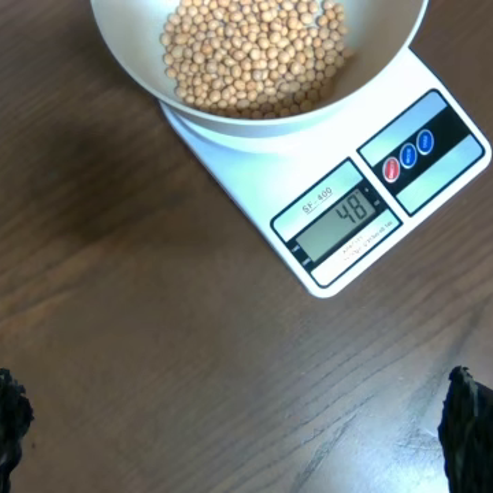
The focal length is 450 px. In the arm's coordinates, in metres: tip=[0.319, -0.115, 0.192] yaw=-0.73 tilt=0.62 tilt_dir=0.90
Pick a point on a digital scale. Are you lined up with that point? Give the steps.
Digital scale: pixel (336, 185)
Where the gripper would land if lowered vertically: (250, 346)
Offset right in the picture ≈ 0.055 m
Offset up in the picture ≈ 0.103 m
Picture right, in the arm's axes = (cos(yaw), sin(yaw)) = (cos(-0.73), sin(-0.73)) = (0.745, -0.667)
Picture up, in the arm's axes = (-sin(yaw), cos(yaw)) = (0.667, 0.745)
Move = offset right · picture right + offset up · picture up = 0.055 · (0.745, -0.667) + 0.103 · (0.667, 0.745) = (0.110, 0.040) m
Target = tip + move = (0.319, -0.115) + (0.110, 0.040) = (0.429, -0.075) m
Distance to move = √(0.110² + 0.040²) = 0.117 m
Lined up (within 0.02 m)? 0.117 ≥ 0.02, so no
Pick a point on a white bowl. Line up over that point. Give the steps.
White bowl: pixel (390, 21)
Where the gripper would land if lowered vertically: (250, 346)
Offset right in the picture ≈ 0.076 m
Offset up in the picture ≈ 0.176 m
Picture right, in the arm's axes = (cos(yaw), sin(yaw)) = (cos(-0.73), sin(-0.73)) = (0.745, -0.667)
Picture up, in the arm's axes = (-sin(yaw), cos(yaw)) = (0.667, 0.745)
Move = offset right · picture right + offset up · picture up = 0.076 · (0.745, -0.667) + 0.176 · (0.667, 0.745) = (0.174, 0.080) m
Target = tip + move = (0.319, -0.115) + (0.174, 0.080) = (0.493, -0.035) m
Distance to move = √(0.174² + 0.080²) = 0.192 m
Lined up before the move (within 0.02 m)? 0.192 ≥ 0.02, so no
